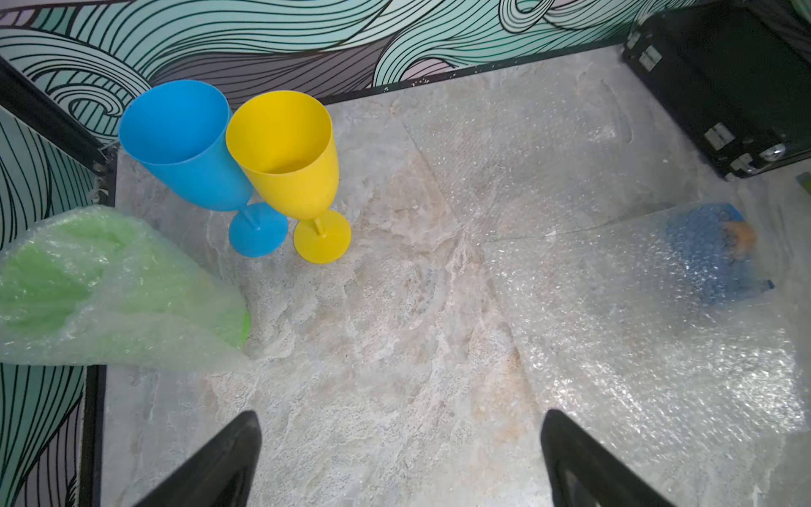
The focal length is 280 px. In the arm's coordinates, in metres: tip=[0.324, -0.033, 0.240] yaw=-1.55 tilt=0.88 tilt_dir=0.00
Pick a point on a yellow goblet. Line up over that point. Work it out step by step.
Yellow goblet: at (285, 145)
Going straight down, the gripper lands at: (396, 400)
Error right in the image ≈ -0.109 m
Error up in the image ≈ 0.214 m
Image right, in the arm's axes = (cos(yaw), sin(yaw)) = (cos(-1.55), sin(-1.55)) = (0.021, -1.000)
Image up, in the arm's axes = (-sin(yaw), cos(yaw)) = (1.000, 0.021)
Move = error right × image right + error up × image up = -0.109 × (0.021, -1.000) + 0.214 × (1.000, 0.021) = (0.212, 0.113) m
New position = tip + move = (0.324, -0.033) + (0.212, 0.113) = (0.536, 0.080) m
Length of the move = √(0.212² + 0.113²) = 0.240 m
Lined up already (within 0.02 m)? 0.240 ≥ 0.02, so no
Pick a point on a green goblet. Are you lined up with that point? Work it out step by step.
Green goblet: at (109, 285)
Going straight down, the gripper lands at: (396, 400)
Error right in the image ≈ -0.164 m
Error up in the image ≈ 0.060 m
Image right, in the arm's axes = (cos(yaw), sin(yaw)) = (cos(-1.55), sin(-1.55)) = (0.021, -1.000)
Image up, in the arm's axes = (-sin(yaw), cos(yaw)) = (1.000, 0.021)
Move = error right × image right + error up × image up = -0.164 × (0.021, -1.000) + 0.060 × (1.000, 0.021) = (0.057, 0.165) m
New position = tip + move = (0.324, -0.033) + (0.057, 0.165) = (0.381, 0.132) m
Length of the move = √(0.057² + 0.165²) = 0.175 m
Lined up (within 0.02 m)? 0.175 ≥ 0.02, so no
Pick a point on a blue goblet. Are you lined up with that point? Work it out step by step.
Blue goblet: at (184, 145)
Going straight down, the gripper lands at: (396, 400)
Error right in the image ≈ -0.202 m
Error up in the image ≈ 0.209 m
Image right, in the arm's axes = (cos(yaw), sin(yaw)) = (cos(-1.55), sin(-1.55)) = (0.021, -1.000)
Image up, in the arm's axes = (-sin(yaw), cos(yaw)) = (1.000, 0.021)
Move = error right × image right + error up × image up = -0.202 × (0.021, -1.000) + 0.209 × (1.000, 0.021) = (0.205, 0.206) m
New position = tip + move = (0.324, -0.033) + (0.205, 0.206) = (0.529, 0.173) m
Length of the move = √(0.205² + 0.206²) = 0.291 m
Lined up (within 0.02 m)? 0.291 ≥ 0.02, so no
